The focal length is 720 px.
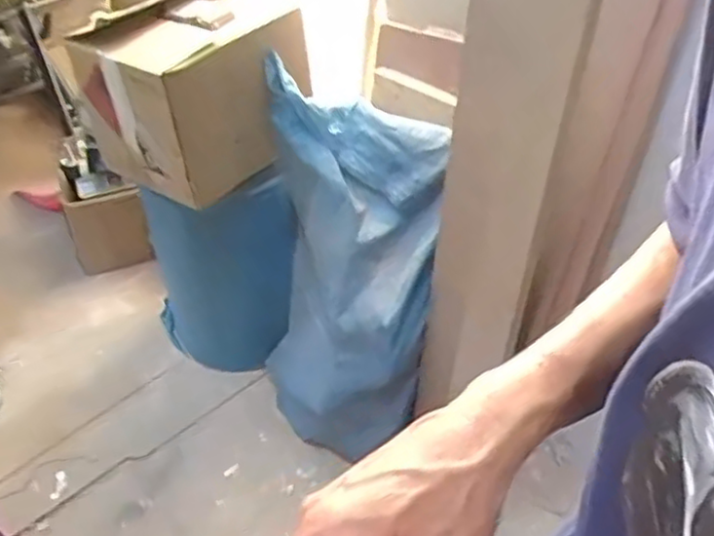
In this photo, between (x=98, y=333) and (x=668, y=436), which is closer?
(x=668, y=436)

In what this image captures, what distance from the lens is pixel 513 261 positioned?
1081 mm

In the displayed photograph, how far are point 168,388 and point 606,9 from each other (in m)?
1.188

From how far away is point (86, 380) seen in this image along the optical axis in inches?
63.15

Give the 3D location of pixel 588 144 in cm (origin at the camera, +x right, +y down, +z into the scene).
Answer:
(33.9, -18.0, 104.7)

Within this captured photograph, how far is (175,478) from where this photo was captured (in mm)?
1485

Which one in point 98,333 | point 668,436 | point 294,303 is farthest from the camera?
point 98,333

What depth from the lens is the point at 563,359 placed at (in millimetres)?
327

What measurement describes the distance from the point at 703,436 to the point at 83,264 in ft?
5.621

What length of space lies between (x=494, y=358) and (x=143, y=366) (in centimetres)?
85.7

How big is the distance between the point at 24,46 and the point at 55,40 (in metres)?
0.068

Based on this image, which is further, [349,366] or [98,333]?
[98,333]

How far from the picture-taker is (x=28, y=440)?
1475 mm

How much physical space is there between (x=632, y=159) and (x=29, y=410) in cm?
128.4

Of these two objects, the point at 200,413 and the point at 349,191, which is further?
the point at 200,413

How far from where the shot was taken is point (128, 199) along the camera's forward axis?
64.55 inches

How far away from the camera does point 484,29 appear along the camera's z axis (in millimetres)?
901

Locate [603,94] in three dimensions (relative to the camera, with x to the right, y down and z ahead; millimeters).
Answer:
(350, -247, 1016)

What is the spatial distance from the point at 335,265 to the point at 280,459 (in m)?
0.478

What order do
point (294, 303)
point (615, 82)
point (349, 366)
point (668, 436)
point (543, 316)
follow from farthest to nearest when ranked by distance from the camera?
point (294, 303) → point (349, 366) → point (543, 316) → point (615, 82) → point (668, 436)

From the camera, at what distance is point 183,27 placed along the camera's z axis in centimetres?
107.1

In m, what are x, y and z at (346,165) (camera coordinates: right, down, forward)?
(-0.019, -0.181, 1.258)

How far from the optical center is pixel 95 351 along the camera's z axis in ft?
5.406
